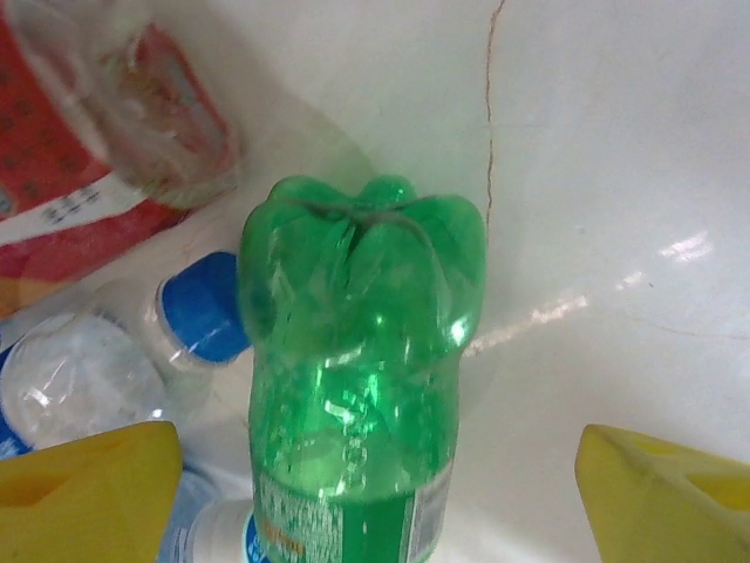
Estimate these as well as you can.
If the robot finishes with the green-labelled bottle @ (363,286) and moves on to the white-labelled bottle @ (134,358), is its sideways motion in the image to the left or right? Left
Moving a pointer leftward across the image, is the green-labelled bottle @ (363,286) reached after the white-labelled bottle @ (134,358)? No
